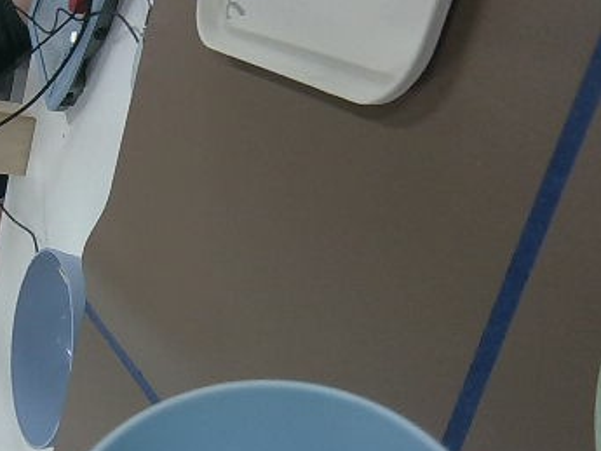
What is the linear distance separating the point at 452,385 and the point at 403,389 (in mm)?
28

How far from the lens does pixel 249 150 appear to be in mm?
472

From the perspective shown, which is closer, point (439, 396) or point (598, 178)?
point (598, 178)

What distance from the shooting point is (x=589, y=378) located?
282 millimetres

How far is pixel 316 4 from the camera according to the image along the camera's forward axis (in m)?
0.429

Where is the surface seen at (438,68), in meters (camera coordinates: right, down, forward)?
(0.058, -0.066, 0.355)

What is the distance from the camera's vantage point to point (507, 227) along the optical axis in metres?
0.316

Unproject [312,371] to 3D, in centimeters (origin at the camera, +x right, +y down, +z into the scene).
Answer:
(0.6, 7.3, 40.4)

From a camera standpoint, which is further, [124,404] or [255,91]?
[124,404]

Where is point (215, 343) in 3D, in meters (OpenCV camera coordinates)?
(-0.051, 0.072, 0.485)

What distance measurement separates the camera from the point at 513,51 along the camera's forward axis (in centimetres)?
32.3

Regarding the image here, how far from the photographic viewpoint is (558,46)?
1.005ft

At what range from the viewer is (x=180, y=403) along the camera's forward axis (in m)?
0.187

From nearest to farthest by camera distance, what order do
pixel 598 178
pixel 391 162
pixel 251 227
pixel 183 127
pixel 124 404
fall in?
pixel 598 178 < pixel 391 162 < pixel 251 227 < pixel 183 127 < pixel 124 404

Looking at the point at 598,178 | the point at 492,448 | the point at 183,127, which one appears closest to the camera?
the point at 598,178

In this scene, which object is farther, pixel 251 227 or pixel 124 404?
pixel 124 404

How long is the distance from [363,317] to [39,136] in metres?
0.886

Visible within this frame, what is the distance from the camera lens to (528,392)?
301 mm

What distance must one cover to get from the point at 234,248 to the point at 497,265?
0.194 meters

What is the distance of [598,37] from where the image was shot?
29.4 cm

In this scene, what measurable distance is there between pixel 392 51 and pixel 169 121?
0.750ft

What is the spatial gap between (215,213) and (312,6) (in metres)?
0.140

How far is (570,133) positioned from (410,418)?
13.3cm
